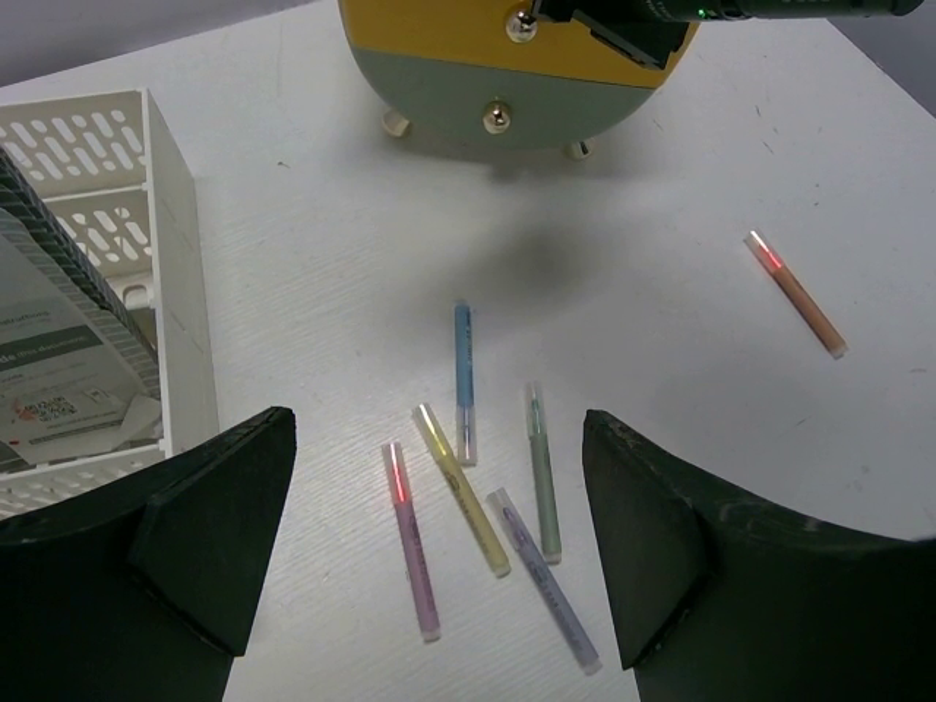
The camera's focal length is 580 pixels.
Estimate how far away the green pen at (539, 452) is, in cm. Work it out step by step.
Physical size ≈ 12.0 cm
Edge pixels: (530, 382), (553, 563)
Size in the image = √((553 - 530)² + (563 - 382)²) = 182 px
Distance = focal length · physical size / size in the image = 580 · 12.0 / 182 = 38.2 cm
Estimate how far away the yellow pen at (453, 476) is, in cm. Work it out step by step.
Physical size ≈ 12.0 cm
Edge pixels: (418, 407), (505, 575)
Size in the image = √((505 - 418)² + (575 - 407)²) = 189 px
Distance = focal length · physical size / size in the image = 580 · 12.0 / 189 = 36.8 cm
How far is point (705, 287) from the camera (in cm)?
45.4
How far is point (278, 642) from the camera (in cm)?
32.9
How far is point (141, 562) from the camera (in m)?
0.079
